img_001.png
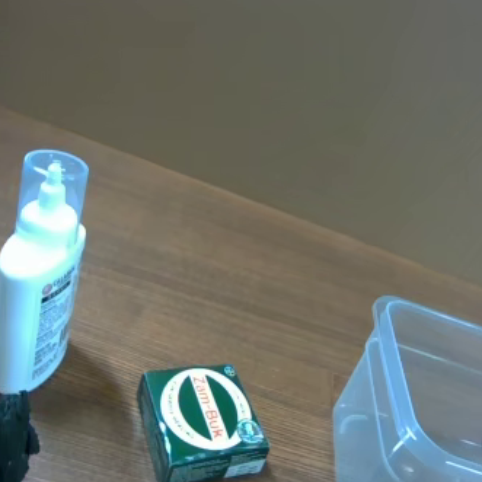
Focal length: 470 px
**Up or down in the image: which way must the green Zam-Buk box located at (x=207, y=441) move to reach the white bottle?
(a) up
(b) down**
a

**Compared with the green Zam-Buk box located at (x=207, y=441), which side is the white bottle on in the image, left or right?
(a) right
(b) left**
b

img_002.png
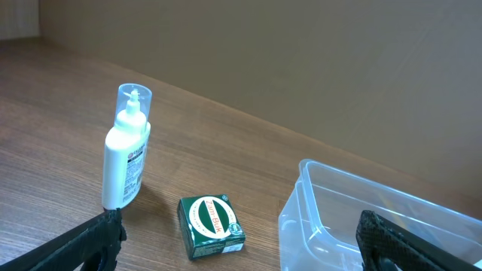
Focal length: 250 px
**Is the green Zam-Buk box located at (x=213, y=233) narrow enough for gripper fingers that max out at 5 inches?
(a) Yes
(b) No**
a

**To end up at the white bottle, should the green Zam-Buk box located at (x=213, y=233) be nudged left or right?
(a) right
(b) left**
b

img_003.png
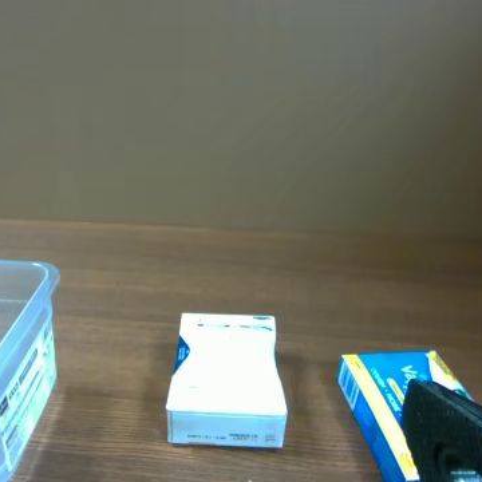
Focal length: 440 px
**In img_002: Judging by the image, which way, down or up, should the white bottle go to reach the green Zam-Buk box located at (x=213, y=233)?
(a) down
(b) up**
a

